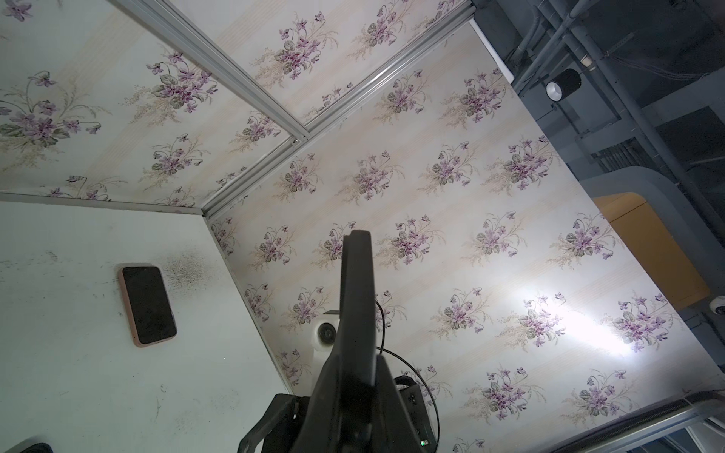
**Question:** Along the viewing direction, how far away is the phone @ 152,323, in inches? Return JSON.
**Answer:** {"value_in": 18.9}

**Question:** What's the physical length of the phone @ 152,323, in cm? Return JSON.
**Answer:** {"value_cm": 14.9}

